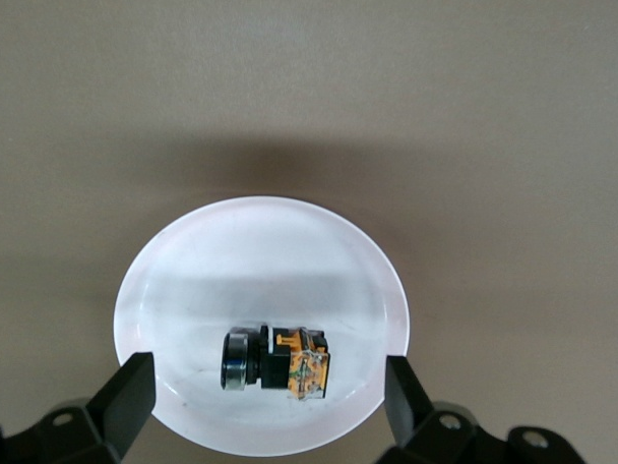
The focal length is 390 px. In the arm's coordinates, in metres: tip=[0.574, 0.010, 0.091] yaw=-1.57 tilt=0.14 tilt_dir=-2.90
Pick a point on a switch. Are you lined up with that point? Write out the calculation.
Switch: pixel (274, 360)
Spot straight below the gripper: (276, 278)
Offset right in the image ≈ -0.002 m
Offset up in the image ≈ -0.042 m
Image right, in the arm's axes = (cos(yaw), sin(yaw)) = (cos(-1.57), sin(-1.57)) = (0.001, -1.000)
Image up, in the arm's axes = (-sin(yaw), cos(yaw)) = (1.000, 0.001)
Move = offset right · image right + offset up · image up = -0.002 · (0.001, -1.000) + (-0.042) · (1.000, 0.001) = (-0.042, 0.002) m
Target = tip + move = (0.574, 0.010) + (-0.042, 0.002) = (0.532, 0.012) m
Distance to move = √((-0.042)² + 0.002²) = 0.042 m
Lined up (within 0.02 m)? 0.042 ≥ 0.02, so no
